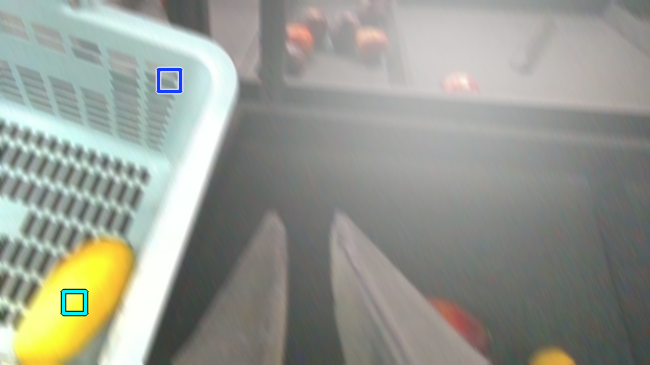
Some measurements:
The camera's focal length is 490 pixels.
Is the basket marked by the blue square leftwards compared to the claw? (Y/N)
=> Y
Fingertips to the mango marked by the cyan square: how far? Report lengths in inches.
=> Around 13 inches to the mango marked by the cyan square.
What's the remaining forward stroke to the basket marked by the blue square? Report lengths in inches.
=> Still 10 inches.
